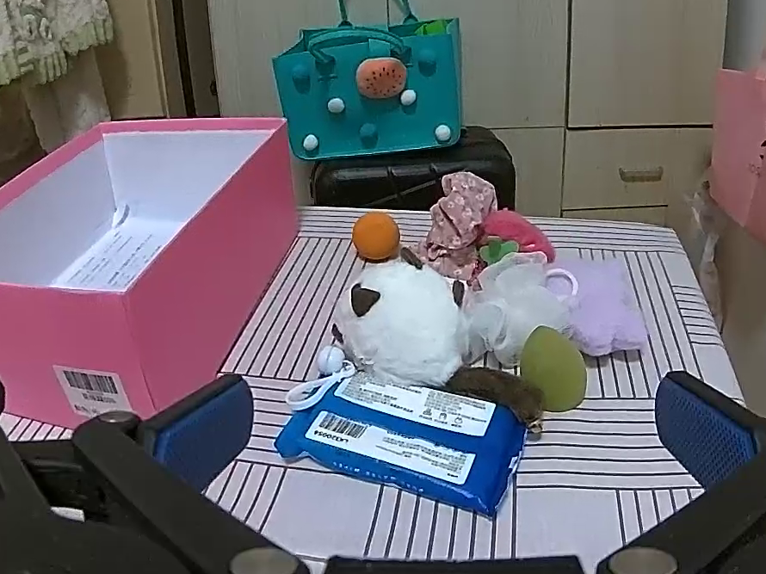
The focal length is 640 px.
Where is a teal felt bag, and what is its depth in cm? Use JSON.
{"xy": [358, 91], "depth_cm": 104.6}
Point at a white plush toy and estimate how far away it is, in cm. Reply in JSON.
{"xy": [397, 321], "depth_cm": 37.2}
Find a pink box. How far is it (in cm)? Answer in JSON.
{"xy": [28, 298], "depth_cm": 29.4}
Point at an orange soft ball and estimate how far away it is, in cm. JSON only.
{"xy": [377, 231], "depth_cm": 53.1}
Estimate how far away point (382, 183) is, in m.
1.08
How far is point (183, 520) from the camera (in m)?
0.06
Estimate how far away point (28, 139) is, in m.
1.29
